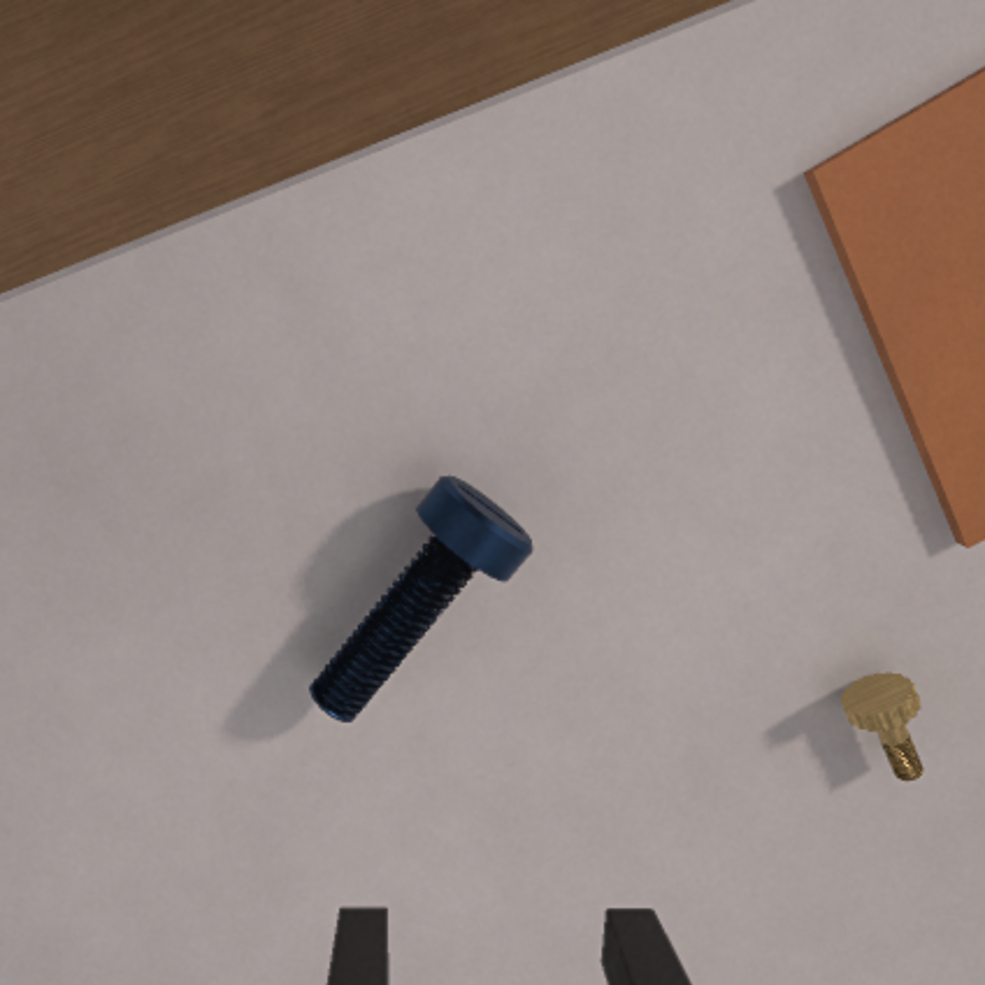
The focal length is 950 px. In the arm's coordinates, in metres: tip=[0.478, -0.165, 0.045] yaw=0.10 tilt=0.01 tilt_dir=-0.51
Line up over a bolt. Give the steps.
Bolt: pixel (421, 591)
Where the gripper would land: (444, 636)
Error right in the picture ≈ -0.008 m
Error up in the picture ≈ 0.022 m
Picture right, in the arm's axes = (cos(yaw), sin(yaw)) = (cos(0.10), sin(0.10)) = (0.995, 0.100)
Picture up, in the arm's axes = (-sin(yaw), cos(yaw)) = (-0.100, 0.995)
Move = error right × picture right + error up × picture up = -0.008 × (0.995, 0.100) + 0.022 × (-0.100, 0.995) = (-0.010, 0.021) m
Target = tip + move = (0.478, -0.165) + (-0.010, 0.021) = (0.468, -0.144) m
Distance to move = √((-0.010)² + 0.021²) = 0.023 m
Lined up before the move (within 0.02 m)? 0.023 ≥ 0.02, so no
